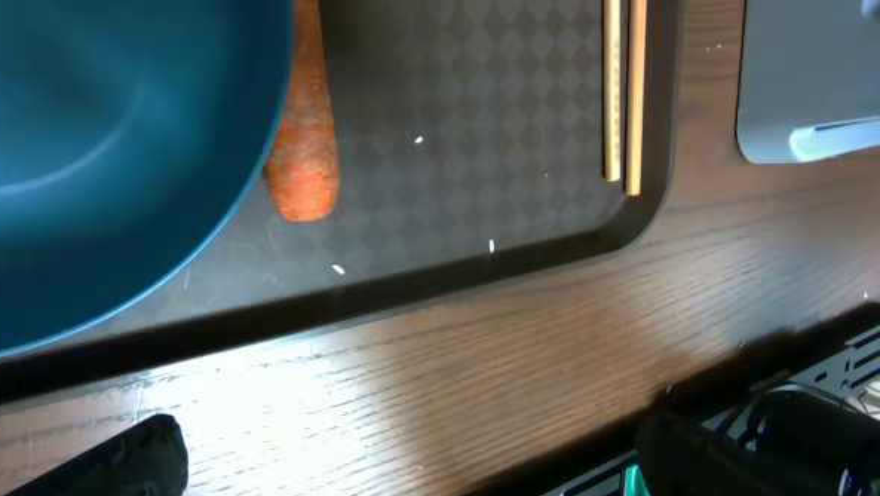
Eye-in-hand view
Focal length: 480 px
Looking through the wrist camera, the vertical separation between the gripper's forward line and the large dark blue bowl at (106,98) is 52 mm up.
Looking through the wrist camera, the vertical separation between the gripper's forward line and the carrot is 32 mm up.
To be level with the carrot, the gripper must still advance 105 mm.
